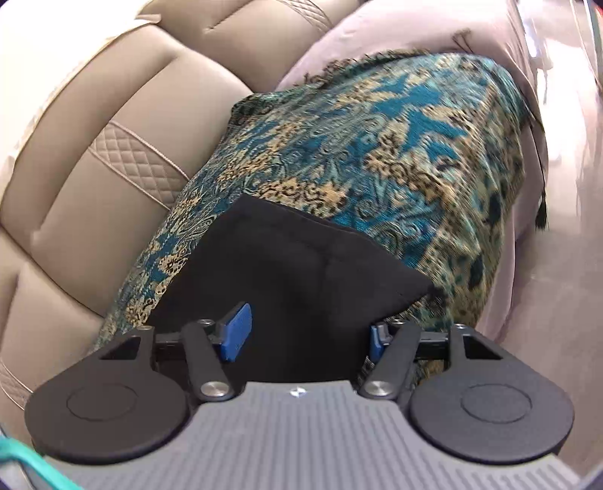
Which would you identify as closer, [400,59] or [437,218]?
[437,218]

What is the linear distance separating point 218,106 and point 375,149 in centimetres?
48.9

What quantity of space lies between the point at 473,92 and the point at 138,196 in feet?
1.927

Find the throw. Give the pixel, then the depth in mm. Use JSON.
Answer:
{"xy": [395, 151], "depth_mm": 213}

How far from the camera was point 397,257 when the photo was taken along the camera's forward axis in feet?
0.559

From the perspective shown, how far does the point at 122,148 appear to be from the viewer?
1.598 feet

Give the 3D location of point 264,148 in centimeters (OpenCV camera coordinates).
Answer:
(-4.2, -11.2, 33.4)

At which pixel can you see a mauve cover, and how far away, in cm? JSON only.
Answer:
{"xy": [415, 34], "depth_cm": 35.6}

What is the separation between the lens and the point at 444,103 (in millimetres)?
220

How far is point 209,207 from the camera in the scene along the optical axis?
1.046 ft

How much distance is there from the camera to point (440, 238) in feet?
0.544

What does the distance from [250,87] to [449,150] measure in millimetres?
606

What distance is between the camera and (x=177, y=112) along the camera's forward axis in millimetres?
535

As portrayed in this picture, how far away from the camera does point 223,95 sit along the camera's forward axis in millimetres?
583

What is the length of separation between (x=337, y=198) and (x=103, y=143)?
21.60 inches

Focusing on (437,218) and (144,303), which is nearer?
(437,218)

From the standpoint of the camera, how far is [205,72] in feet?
1.863

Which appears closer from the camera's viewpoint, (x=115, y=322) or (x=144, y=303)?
(x=144, y=303)

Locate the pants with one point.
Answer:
(285, 271)

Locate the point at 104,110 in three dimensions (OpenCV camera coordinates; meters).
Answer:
(-0.447, -0.296, 0.482)
